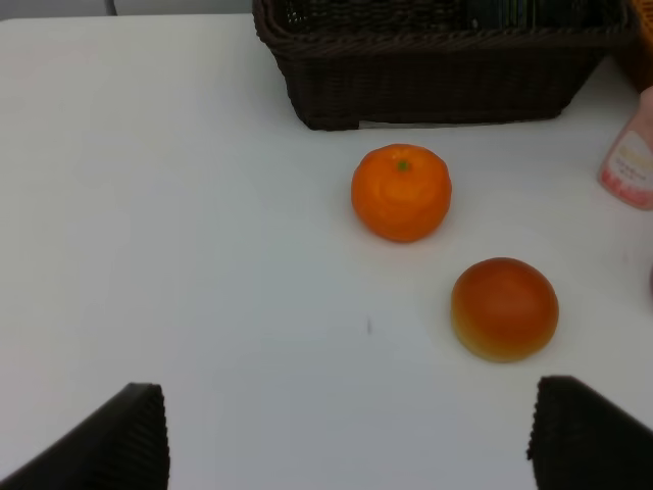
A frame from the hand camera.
The distance between the lens and the red fruit near x=504, y=309 is thirty-six centimetres.
The distance between the lens and the tangerine near x=402, y=191 is forty-one centimetres.
The distance between the lens and the surface at x=363, y=427 is thirty-five centimetres.
The distance between the lens and the surface at x=52, y=206 is forty-five centimetres.
